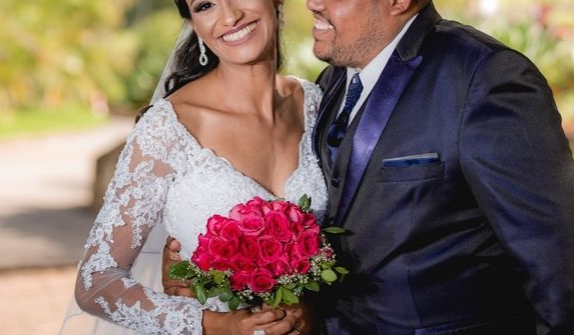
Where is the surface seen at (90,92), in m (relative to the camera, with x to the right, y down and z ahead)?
(-6.49, -2.48, 31.43)

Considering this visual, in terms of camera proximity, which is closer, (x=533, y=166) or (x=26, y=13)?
(x=533, y=166)

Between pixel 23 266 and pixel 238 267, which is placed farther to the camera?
pixel 23 266

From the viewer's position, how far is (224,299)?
2483mm

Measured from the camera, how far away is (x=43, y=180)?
51.1ft

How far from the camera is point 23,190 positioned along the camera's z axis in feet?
47.3

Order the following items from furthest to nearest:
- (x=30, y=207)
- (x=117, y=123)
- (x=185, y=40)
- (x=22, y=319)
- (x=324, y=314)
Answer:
(x=117, y=123) > (x=30, y=207) > (x=22, y=319) > (x=185, y=40) > (x=324, y=314)

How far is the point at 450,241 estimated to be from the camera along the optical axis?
2.42 metres

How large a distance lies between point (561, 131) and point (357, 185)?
0.52 meters

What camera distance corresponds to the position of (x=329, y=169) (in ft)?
9.00

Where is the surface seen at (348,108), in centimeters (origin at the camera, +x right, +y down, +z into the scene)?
(17, -16, 265)

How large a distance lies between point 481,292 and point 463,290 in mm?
49

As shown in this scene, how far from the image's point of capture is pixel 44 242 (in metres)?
10.4

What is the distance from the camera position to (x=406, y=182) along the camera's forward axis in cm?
240

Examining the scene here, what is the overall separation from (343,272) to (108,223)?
2.81ft

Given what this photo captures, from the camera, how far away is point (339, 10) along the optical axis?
8.40ft

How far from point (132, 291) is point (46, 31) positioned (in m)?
28.3

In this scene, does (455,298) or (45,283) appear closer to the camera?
(455,298)

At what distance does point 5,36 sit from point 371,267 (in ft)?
83.0

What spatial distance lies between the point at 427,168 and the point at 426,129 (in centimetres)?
10

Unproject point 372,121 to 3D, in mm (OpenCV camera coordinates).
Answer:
(216, -118, 2468)

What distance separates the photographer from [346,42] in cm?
259

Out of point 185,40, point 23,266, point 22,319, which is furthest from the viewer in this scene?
point 23,266
